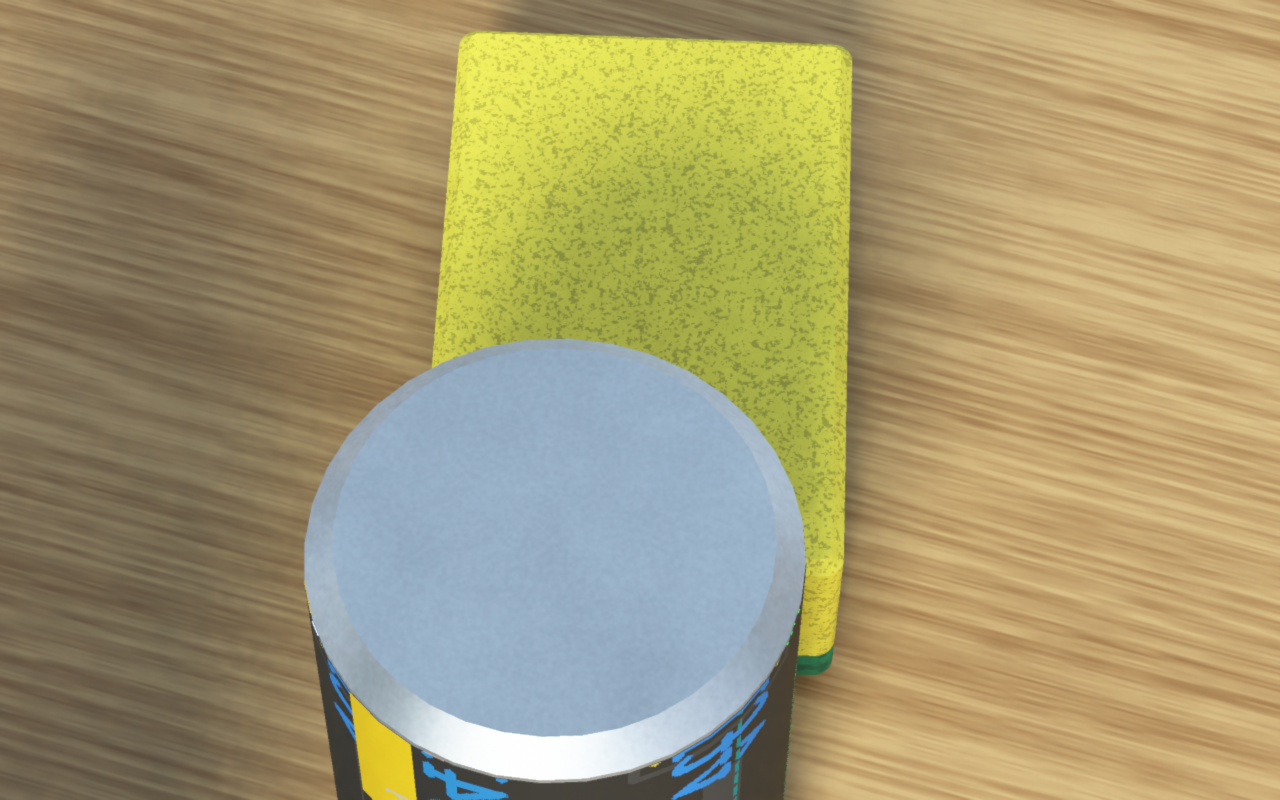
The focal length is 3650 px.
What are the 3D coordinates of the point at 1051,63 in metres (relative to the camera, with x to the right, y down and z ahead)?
(0.075, -0.062, 0.667)

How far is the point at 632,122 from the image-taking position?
0.614 m

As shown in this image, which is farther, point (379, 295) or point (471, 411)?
point (379, 295)

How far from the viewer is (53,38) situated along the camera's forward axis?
66.8 cm

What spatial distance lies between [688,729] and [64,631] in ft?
0.569

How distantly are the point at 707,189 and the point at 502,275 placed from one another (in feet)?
0.124

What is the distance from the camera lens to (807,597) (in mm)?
578

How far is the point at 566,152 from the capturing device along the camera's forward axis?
611 millimetres

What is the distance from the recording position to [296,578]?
61.1 centimetres

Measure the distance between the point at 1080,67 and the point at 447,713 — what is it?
0.820ft

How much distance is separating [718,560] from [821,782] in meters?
0.126

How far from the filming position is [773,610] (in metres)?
0.472

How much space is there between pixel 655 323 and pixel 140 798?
0.372ft

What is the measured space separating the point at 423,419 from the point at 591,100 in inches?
5.62

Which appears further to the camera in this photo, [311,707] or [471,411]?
[311,707]

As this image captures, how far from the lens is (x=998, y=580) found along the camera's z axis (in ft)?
2.007

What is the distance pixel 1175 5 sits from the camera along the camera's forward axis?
2.211 ft

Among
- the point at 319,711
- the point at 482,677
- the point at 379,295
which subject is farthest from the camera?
the point at 379,295

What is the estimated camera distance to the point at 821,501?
0.576 m

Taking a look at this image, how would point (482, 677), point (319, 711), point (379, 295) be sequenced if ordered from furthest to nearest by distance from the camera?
point (379, 295) > point (319, 711) > point (482, 677)

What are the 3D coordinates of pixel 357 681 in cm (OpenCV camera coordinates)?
(-3.6, 3.6, 46.8)

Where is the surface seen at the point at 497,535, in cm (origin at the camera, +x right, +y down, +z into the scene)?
(-1.9, 1.8, 47.6)
